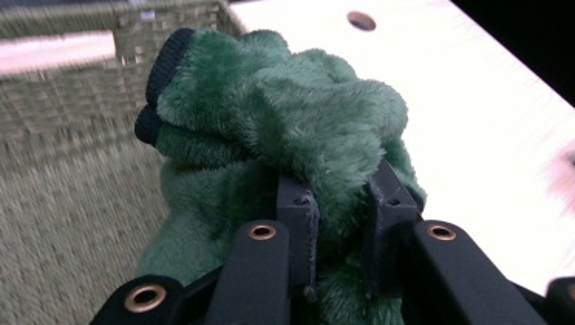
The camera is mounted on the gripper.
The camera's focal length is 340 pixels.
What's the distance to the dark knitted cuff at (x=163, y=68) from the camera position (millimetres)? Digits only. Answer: 134
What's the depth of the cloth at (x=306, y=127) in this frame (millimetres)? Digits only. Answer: 96
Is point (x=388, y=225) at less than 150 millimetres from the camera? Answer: Yes
